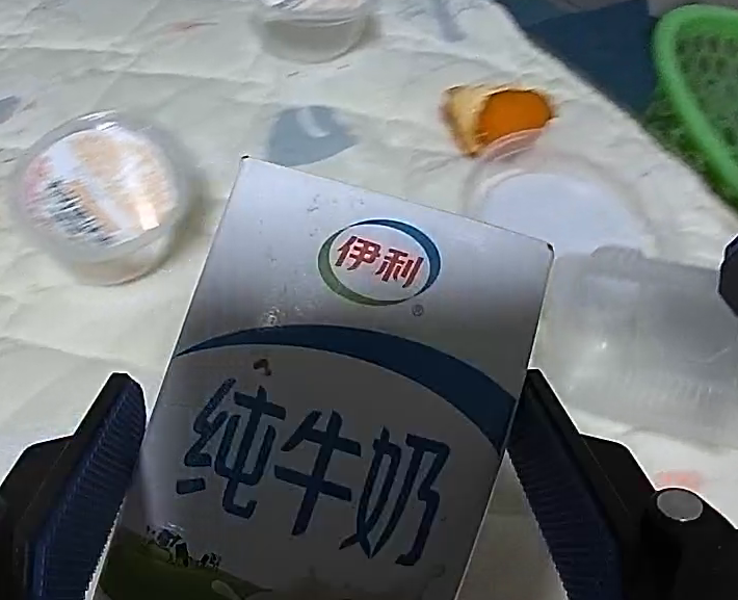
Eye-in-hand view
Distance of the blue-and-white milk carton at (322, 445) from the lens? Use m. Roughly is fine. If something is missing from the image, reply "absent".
0.10 m
